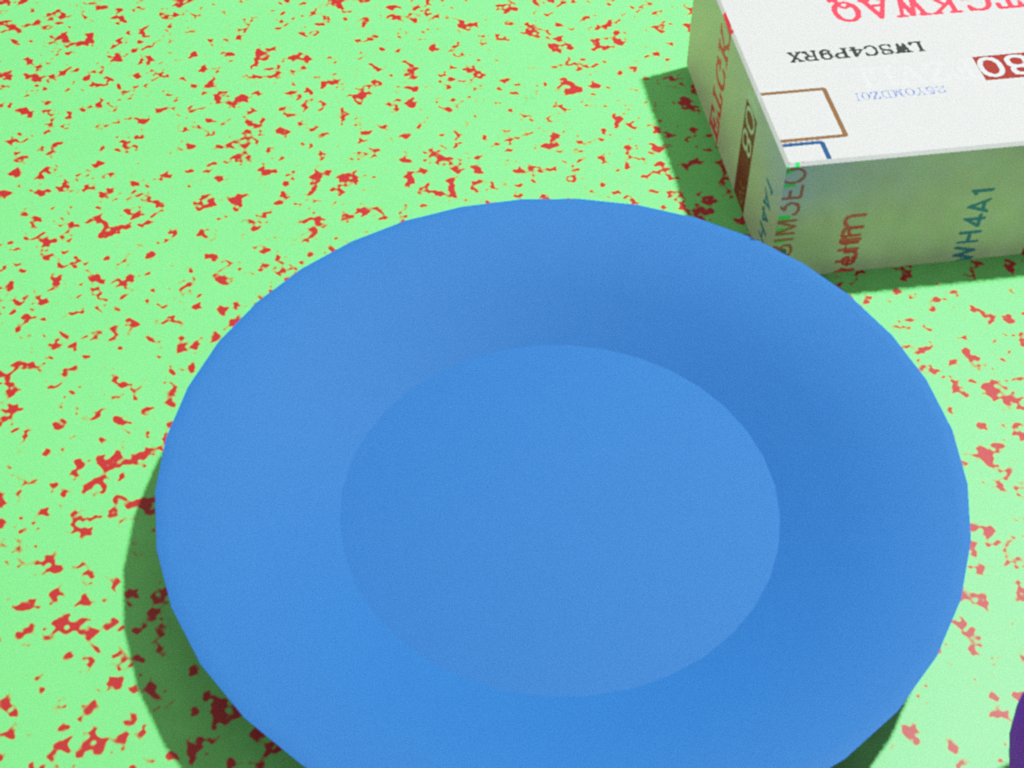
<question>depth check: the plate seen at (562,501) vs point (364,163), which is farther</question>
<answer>point (364,163)</answer>
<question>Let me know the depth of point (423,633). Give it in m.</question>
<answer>0.303 meters</answer>
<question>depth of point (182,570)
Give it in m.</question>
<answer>0.296 meters</answer>
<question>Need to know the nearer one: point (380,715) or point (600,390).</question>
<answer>point (380,715)</answer>
